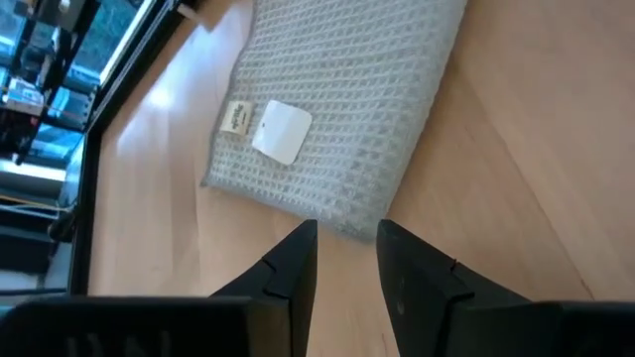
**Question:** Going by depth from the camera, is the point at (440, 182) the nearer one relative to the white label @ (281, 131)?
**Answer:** Yes

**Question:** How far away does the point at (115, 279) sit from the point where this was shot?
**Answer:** 15.0 inches from the camera.

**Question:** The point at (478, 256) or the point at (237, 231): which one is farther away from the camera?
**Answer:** The more distant is the point at (237, 231).

